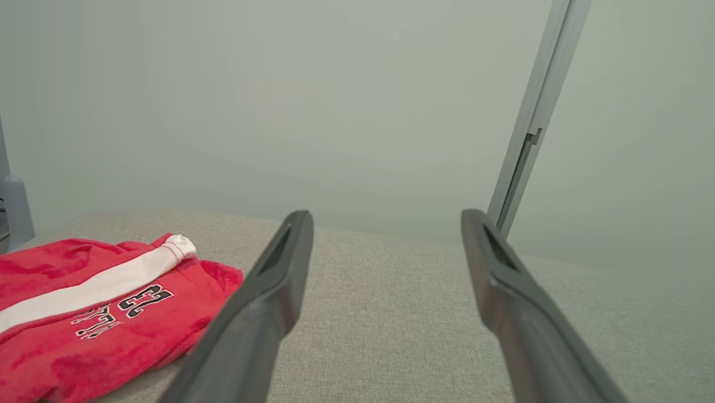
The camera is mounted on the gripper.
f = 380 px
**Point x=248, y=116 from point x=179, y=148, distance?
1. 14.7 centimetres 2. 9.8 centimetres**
1.

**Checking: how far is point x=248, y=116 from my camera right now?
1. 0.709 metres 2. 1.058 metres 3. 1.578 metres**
1.

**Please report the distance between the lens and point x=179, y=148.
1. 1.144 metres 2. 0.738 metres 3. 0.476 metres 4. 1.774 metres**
2.

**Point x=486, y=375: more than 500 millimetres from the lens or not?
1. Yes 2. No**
2.

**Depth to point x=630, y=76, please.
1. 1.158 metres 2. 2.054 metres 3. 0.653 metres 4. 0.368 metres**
3.

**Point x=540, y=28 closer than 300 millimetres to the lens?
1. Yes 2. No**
2.

